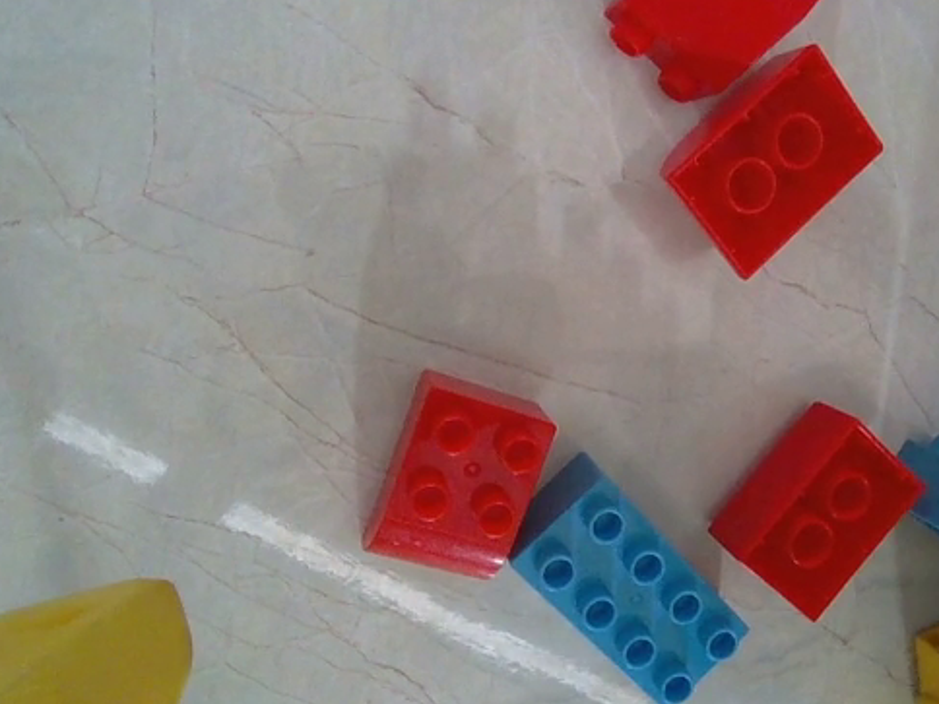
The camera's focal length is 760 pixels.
Picture a shutter sliding down over the image from the top. Which gets covered first: the blue lego located at 631,580 or the red lego located at 460,474? the red lego
Which side edge of the image does the red lego located at 460,474 manage to be nearer to than the blue lego located at 631,580, left or right? left
From the camera, which is not to the left of the other, the blue lego located at 631,580 or the red lego located at 460,474? the blue lego
Reading the picture as a north-up map, is the red lego located at 460,474 further north than the blue lego located at 631,580? yes
